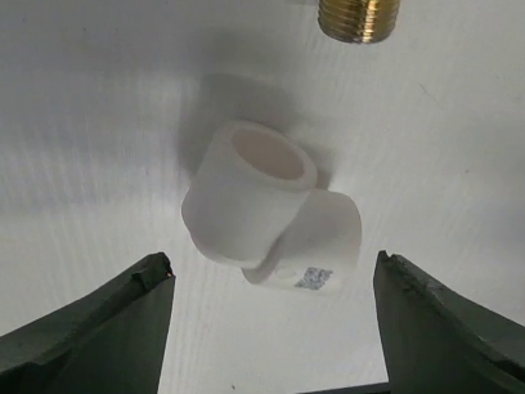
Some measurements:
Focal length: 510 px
| distance, fingertips to the white fitting at (252, 184) | 25 millimeters |
